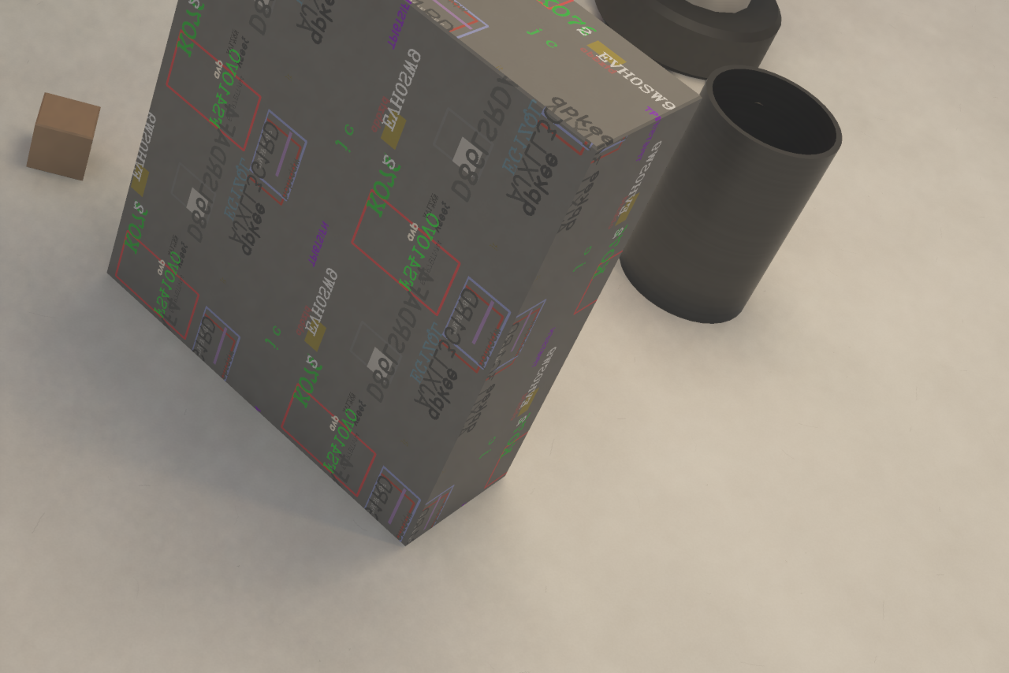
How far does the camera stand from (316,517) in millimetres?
637

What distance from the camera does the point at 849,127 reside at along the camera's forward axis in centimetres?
100.5

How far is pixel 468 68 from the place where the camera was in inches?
21.13

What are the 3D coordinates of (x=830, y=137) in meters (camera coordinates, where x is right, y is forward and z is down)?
(0.152, 0.780, -0.093)

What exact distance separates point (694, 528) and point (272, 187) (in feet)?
0.764

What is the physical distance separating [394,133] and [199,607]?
180mm

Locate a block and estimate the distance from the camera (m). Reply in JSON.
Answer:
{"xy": [63, 136], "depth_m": 0.712}

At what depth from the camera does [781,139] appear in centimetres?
80.9

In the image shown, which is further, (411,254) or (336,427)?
(336,427)

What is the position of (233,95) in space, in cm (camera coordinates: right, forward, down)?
(-9.8, 60.7, -8.7)

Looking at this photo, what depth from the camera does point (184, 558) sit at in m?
0.601

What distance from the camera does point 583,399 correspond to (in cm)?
74.1

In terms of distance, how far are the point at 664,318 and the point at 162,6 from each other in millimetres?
299

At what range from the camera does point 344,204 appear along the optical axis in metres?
0.593

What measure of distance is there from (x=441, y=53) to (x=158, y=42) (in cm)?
32.3

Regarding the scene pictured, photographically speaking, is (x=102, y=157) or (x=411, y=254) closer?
(x=411, y=254)

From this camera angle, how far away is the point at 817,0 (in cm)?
111.7

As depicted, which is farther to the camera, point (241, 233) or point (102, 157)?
point (102, 157)
